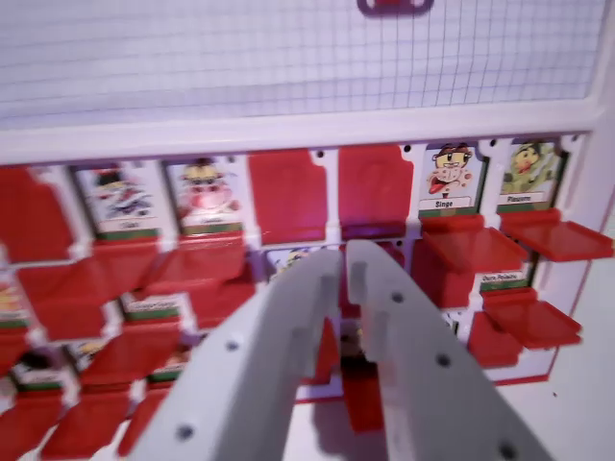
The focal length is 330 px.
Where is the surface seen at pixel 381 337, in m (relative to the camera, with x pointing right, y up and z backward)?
(0.019, -0.031, -0.086)

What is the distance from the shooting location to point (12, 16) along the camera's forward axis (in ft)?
0.30

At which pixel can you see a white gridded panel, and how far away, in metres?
(287, 48), 0.103 metres

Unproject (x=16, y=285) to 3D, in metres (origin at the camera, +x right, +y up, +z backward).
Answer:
(-0.114, -0.027, -0.130)

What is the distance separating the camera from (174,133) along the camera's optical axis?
0.360 feet

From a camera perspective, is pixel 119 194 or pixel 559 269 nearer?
pixel 119 194

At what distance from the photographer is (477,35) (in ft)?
0.34

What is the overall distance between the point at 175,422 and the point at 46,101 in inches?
4.07

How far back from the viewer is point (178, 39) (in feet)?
0.33

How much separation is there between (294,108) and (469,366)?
88mm

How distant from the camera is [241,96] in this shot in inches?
4.24

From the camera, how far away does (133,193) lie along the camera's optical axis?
124 mm

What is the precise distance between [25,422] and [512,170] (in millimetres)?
237

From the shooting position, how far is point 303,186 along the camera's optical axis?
0.395ft

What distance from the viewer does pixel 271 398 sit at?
0.07 meters

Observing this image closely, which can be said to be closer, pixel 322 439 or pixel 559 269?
pixel 559 269

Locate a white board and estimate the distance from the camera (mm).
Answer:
(287, 130), 111 mm

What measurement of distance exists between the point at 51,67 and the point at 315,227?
0.10 m
